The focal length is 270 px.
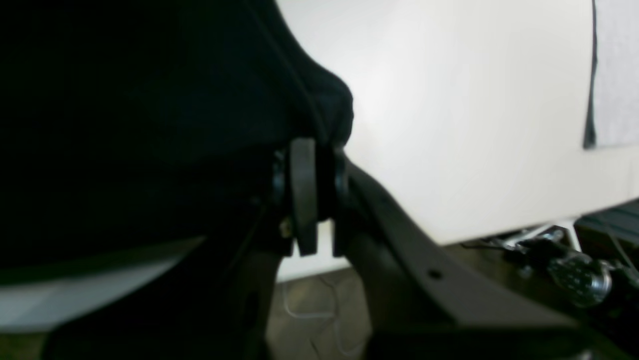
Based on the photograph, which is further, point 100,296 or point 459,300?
point 100,296

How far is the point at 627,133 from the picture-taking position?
28.9 centimetres

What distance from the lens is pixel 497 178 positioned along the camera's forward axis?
22.1cm

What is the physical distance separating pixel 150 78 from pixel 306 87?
67 mm

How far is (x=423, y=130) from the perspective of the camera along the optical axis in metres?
0.18

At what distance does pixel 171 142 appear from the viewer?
12.1 centimetres

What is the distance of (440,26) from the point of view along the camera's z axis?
0.563 ft

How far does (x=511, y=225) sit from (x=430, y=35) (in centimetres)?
17.9

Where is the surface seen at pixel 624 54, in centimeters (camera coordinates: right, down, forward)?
(29.5, -12.2, 25.9)

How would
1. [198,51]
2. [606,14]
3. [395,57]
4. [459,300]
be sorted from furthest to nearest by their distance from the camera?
1. [606,14]
2. [395,57]
3. [198,51]
4. [459,300]

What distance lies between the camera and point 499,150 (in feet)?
0.71

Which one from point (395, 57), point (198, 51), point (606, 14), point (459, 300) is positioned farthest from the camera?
point (606, 14)

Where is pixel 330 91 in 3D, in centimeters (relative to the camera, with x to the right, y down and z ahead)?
(0.5, -4.4, 13.5)

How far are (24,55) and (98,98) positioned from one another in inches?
1.07

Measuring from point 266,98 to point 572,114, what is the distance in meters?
0.28

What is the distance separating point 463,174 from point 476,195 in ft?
0.08

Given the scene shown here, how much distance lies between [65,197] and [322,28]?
14.2 centimetres

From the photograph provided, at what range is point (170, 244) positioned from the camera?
129 millimetres

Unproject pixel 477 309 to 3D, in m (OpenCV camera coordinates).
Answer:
(0.028, 0.023, 0.049)

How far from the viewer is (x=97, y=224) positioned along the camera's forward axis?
0.387ft

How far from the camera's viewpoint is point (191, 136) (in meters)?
0.12

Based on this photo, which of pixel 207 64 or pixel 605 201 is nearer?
pixel 207 64

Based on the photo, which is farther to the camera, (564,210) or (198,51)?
(564,210)
